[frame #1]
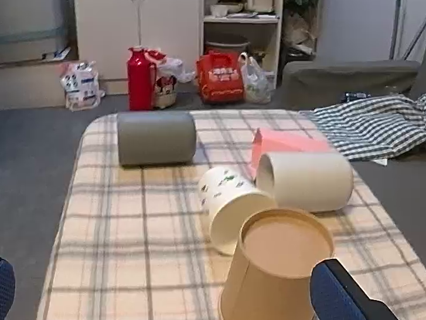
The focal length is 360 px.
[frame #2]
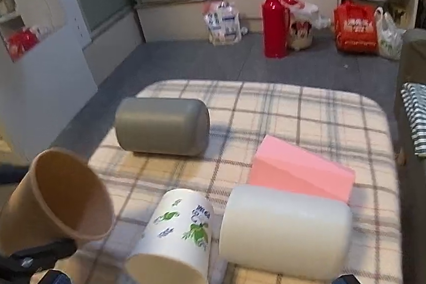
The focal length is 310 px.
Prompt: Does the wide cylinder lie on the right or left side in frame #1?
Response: left

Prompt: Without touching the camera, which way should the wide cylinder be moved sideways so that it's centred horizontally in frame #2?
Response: left

